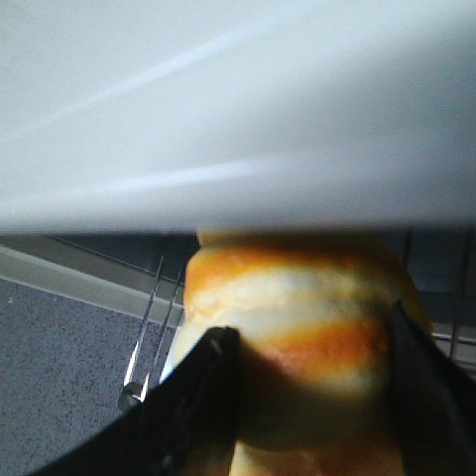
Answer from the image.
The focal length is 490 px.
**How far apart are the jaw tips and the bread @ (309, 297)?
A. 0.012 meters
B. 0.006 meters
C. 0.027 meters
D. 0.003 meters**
C.

